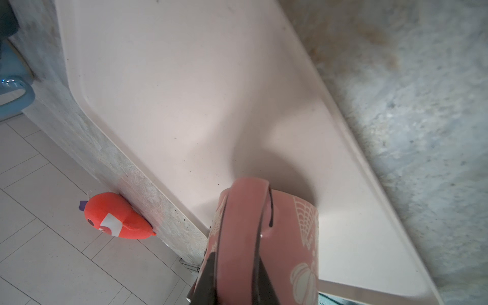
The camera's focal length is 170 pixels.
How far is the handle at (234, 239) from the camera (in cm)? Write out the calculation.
Actual size ≈ 1.7 cm
Endpoints: (219, 237), (259, 243)
Size in pixels = √((259 - 219)² + (243 - 237)²) = 40 px
Distance from the camera = focal length · actual size / size in pixels = 170 · 1.7 / 40 = 7.2 cm
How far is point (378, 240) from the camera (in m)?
0.133
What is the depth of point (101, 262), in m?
0.573
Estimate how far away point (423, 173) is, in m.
0.094
